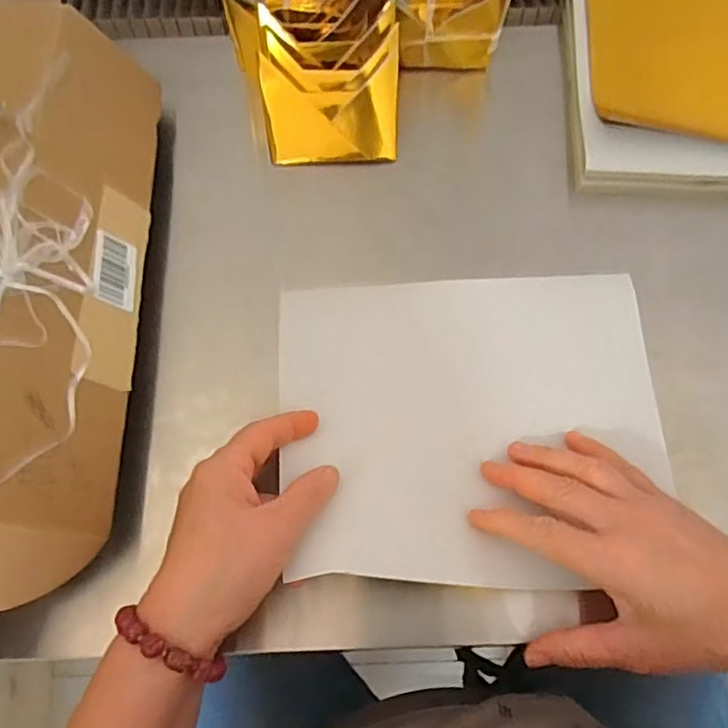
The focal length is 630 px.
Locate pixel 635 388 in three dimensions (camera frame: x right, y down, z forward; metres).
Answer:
(0.181, 0.018, 0.417)

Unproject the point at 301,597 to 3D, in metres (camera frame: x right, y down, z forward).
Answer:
(-0.041, 0.157, 0.410)

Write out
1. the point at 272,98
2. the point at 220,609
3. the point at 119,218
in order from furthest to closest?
1. the point at 272,98
2. the point at 119,218
3. the point at 220,609

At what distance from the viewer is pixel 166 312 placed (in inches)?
18.60

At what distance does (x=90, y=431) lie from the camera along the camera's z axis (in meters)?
0.37

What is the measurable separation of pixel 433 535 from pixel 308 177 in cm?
29.4

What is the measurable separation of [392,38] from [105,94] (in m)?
0.21

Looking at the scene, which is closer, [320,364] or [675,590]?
[675,590]

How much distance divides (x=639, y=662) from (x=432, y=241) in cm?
30.4

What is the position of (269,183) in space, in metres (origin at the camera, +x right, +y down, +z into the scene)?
(-0.073, -0.137, 0.507)

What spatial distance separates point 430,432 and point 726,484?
0.612 ft

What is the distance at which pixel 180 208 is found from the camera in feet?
1.68

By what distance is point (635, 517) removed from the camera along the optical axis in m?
0.33

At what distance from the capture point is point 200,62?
535mm

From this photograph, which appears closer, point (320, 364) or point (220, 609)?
point (220, 609)

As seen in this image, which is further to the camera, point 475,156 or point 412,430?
point 475,156

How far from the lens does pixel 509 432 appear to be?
40.5cm

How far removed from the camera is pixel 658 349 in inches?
16.97

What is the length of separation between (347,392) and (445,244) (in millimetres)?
140

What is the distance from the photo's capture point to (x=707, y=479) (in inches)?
15.27

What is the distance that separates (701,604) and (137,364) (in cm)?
35.8

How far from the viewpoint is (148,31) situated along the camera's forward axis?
59.1 cm

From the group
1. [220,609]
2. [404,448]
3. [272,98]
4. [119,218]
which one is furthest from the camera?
[272,98]
